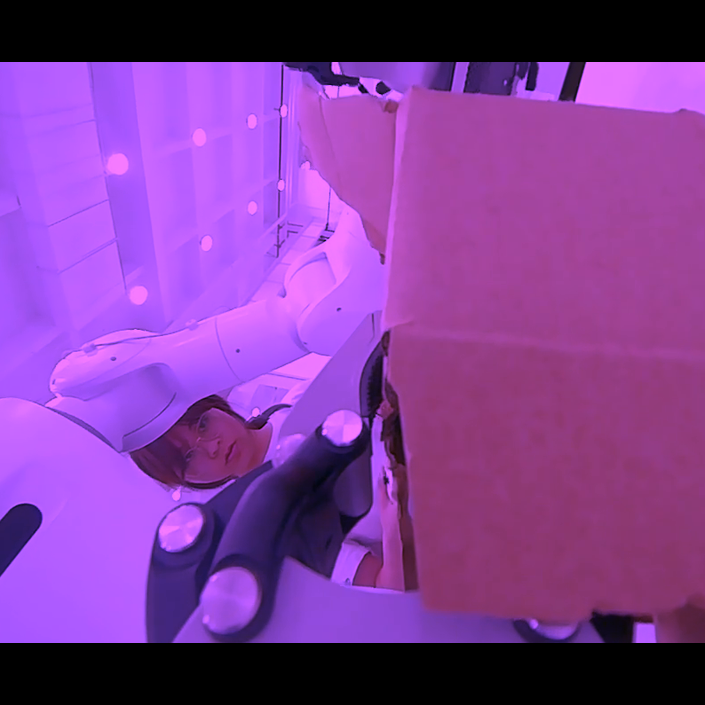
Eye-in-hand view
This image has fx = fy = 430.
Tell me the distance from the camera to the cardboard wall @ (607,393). 5.4 centimetres.
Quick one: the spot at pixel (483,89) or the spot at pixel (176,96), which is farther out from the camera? The spot at pixel (176,96).
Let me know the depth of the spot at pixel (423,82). 19.0 centimetres.
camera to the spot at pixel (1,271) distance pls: 386.7 centimetres.
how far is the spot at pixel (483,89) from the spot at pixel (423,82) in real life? 5.7 centimetres.
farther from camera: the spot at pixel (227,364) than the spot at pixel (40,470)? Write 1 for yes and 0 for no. 1
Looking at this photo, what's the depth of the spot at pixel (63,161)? 391.4 centimetres.
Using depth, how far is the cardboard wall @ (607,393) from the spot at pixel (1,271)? 497.3 centimetres.
